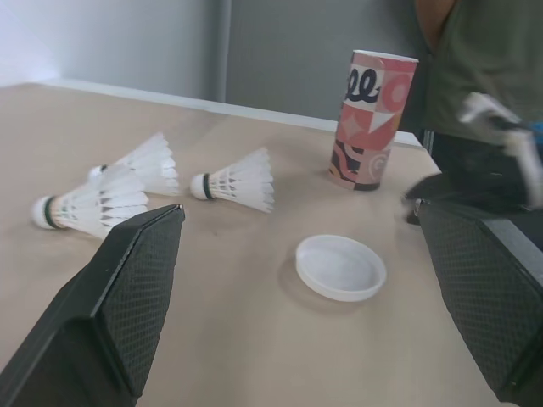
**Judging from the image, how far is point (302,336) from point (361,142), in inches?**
9.8 in

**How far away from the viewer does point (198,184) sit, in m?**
0.325 m

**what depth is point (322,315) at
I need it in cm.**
22.0 cm

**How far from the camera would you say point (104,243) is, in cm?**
6.8 cm

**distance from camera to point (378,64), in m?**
0.348 m

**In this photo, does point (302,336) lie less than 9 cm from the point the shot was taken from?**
No

